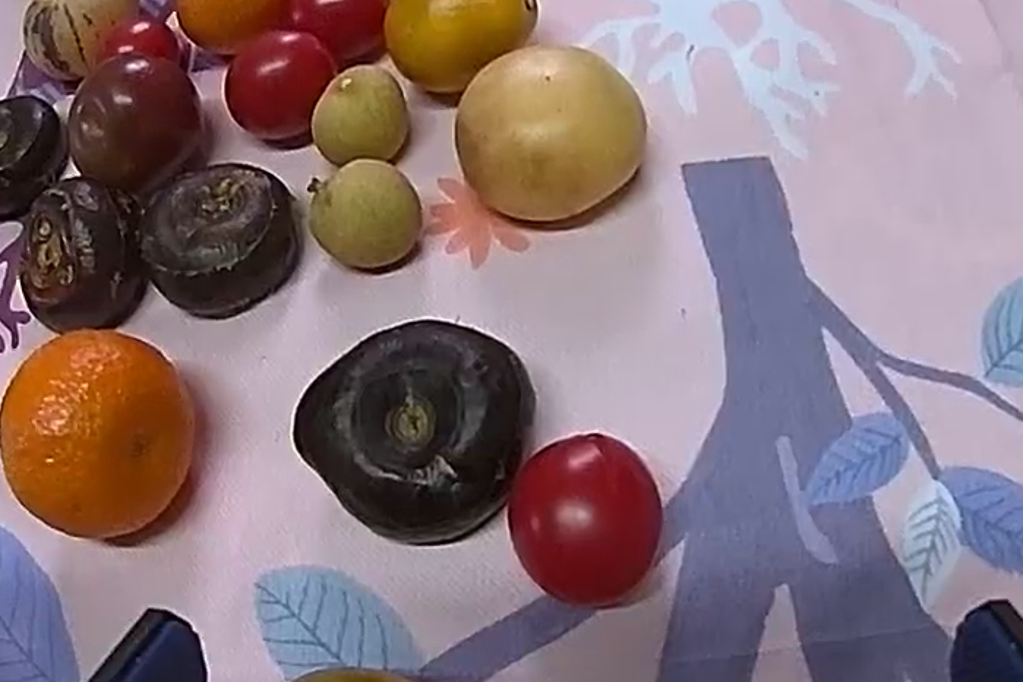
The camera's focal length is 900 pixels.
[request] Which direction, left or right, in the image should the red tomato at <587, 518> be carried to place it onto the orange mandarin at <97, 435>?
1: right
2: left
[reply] 2: left
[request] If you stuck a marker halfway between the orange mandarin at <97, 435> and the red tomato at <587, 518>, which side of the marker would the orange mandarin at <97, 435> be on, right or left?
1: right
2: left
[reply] 2: left
